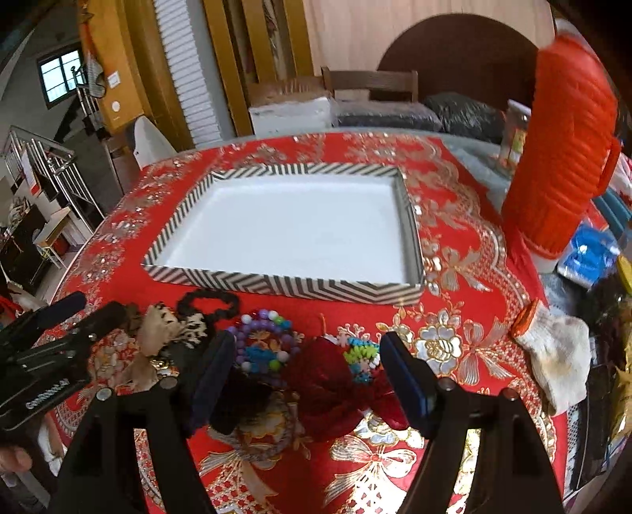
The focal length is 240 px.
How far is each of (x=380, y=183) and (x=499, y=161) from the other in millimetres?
355

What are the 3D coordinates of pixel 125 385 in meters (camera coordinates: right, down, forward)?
(-0.192, 0.123, 0.184)

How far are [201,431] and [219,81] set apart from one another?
1412mm

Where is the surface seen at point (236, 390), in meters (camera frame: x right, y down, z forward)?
(-0.053, 0.092, 0.165)

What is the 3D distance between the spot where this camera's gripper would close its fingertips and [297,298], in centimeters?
11.7

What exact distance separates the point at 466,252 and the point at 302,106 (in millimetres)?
618

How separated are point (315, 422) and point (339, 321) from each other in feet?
0.33

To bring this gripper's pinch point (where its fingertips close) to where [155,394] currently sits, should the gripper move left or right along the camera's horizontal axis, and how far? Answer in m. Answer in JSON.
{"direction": "left", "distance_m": 0.052}

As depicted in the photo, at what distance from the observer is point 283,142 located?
0.54m

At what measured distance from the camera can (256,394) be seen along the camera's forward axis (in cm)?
16.6

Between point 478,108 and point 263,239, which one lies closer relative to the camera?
point 263,239

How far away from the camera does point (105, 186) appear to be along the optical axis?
72.75 inches

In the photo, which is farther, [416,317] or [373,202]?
[373,202]

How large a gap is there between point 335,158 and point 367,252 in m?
0.27

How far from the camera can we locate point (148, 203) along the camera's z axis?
0.46m

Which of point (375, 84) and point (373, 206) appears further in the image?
point (375, 84)

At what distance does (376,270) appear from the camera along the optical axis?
25.5cm

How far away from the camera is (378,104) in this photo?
2.145ft

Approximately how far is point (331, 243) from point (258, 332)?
0.444 feet

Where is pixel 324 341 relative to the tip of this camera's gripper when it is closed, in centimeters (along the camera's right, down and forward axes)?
(1.4, 1.9, 5.5)

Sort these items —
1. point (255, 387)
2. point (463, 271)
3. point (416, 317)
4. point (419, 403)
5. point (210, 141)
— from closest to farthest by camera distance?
point (419, 403), point (255, 387), point (416, 317), point (463, 271), point (210, 141)

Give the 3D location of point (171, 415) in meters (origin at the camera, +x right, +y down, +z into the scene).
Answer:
(-0.041, 0.044, 0.056)

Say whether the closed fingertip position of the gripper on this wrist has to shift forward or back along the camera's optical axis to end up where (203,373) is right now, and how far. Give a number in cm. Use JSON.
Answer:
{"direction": "back", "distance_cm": 5.0}

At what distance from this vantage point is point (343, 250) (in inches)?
10.99

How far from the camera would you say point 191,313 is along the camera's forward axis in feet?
0.76

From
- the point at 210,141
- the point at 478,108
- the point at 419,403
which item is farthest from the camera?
the point at 210,141

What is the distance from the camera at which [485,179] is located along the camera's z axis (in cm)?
37.1
